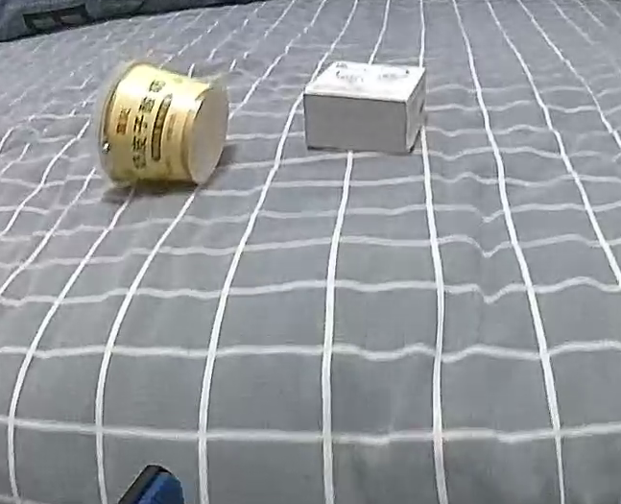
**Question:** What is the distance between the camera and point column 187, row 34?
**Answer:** 796 mm

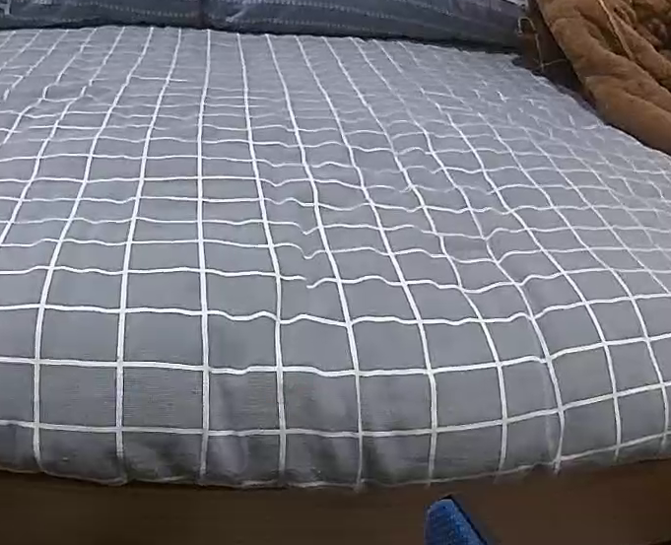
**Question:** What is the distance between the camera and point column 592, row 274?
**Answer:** 466 mm

